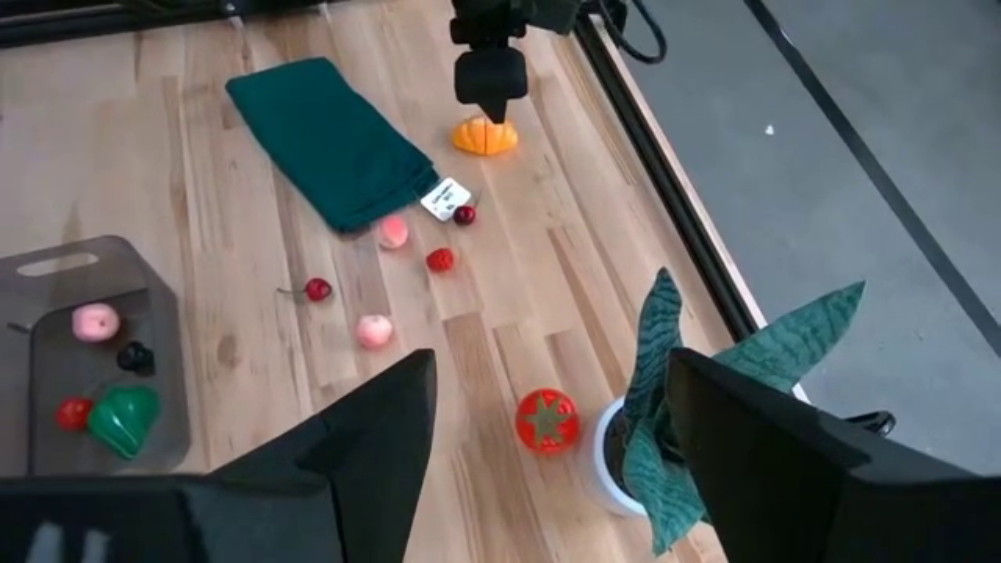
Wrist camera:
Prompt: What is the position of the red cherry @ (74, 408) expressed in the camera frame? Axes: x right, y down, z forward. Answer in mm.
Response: (-360, 105, 413)

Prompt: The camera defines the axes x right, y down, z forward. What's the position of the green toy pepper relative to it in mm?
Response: (-302, 100, 395)

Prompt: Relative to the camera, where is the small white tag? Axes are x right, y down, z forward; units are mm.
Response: (-66, -93, 552)

